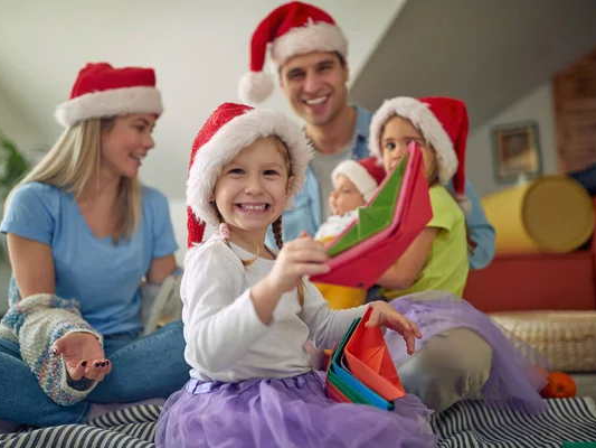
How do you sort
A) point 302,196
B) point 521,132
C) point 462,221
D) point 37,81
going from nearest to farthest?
point 462,221 → point 302,196 → point 37,81 → point 521,132

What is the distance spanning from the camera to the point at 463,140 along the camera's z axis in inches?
73.4

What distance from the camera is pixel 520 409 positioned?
165 centimetres

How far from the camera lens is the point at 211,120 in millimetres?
1166

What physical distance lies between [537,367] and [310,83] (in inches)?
47.8

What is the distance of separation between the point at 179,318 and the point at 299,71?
103cm

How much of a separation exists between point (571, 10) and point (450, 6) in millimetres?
1338

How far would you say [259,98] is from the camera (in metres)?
2.30

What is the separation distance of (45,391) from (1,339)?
241 millimetres

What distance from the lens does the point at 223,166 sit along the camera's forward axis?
1.11 m

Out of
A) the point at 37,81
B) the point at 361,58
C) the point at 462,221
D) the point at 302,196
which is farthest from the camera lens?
the point at 37,81

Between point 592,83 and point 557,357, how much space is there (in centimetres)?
336

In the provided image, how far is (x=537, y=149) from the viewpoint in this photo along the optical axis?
5.02 m

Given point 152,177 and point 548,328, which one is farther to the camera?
point 152,177

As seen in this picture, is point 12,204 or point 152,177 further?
point 152,177

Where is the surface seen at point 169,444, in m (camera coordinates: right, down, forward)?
(-0.22, 0.38, 1.03)

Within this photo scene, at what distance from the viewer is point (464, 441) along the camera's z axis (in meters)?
1.39

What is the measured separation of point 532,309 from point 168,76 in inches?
97.4

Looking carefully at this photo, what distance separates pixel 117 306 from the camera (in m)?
1.84

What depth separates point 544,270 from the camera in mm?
3069

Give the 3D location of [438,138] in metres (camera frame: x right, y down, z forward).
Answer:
(0.40, -0.25, 1.74)

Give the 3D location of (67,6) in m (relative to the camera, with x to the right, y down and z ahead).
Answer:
(-1.26, -1.19, 3.29)
